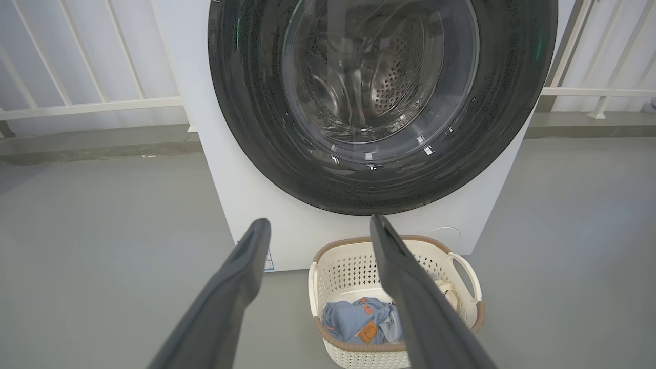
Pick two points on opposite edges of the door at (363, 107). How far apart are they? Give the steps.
Actual size ≈ 46.3 cm
Edge pixels: (221, 107), (533, 107)
Size in the image = 533 − 221 = 312 px
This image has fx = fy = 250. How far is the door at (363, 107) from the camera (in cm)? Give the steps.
Distance = focal length × actual size / size in the image = 250 × 46.3 / 312 = 37.1 cm
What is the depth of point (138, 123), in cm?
129.2
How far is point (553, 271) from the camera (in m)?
0.604
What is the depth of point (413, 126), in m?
0.466
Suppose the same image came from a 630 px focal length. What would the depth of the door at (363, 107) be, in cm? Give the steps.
Distance = focal length × actual size / size in the image = 630 × 46.3 / 312 = 93.5 cm
